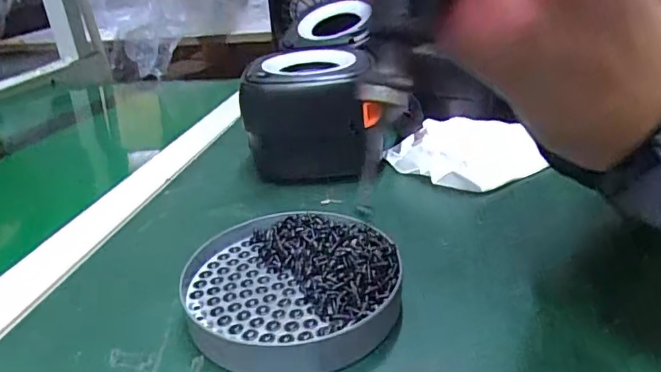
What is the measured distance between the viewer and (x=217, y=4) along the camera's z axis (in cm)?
101.0

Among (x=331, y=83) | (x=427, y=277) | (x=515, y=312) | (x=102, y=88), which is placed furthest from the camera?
(x=102, y=88)

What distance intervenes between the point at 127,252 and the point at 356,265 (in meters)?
0.161

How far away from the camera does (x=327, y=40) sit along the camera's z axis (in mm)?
479

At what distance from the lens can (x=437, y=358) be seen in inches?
9.46

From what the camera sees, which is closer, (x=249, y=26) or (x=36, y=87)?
(x=36, y=87)

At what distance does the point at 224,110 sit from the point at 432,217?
0.328 m

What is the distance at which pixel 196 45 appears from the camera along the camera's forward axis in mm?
1072

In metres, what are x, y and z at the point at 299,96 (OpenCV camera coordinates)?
(-0.022, -0.064, 0.367)

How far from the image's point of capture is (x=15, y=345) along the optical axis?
0.254 m

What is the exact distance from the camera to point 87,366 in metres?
0.244

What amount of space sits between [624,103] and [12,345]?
0.297m

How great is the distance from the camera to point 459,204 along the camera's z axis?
364 millimetres

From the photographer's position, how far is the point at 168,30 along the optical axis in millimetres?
1008

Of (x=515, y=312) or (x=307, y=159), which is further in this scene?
(x=307, y=159)

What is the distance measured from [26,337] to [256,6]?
910 millimetres

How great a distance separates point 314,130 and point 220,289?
0.164 m

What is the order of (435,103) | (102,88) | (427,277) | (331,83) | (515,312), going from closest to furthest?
(515,312) < (427,277) < (331,83) < (435,103) < (102,88)

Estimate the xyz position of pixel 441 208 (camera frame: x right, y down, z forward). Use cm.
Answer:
(7.8, 1.6, 36.2)

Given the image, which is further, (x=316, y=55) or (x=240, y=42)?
(x=240, y=42)

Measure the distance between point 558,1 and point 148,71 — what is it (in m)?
0.970

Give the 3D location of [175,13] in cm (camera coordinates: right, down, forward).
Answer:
(-33.6, -37.3, 111.0)

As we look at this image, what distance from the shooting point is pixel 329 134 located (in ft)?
1.309
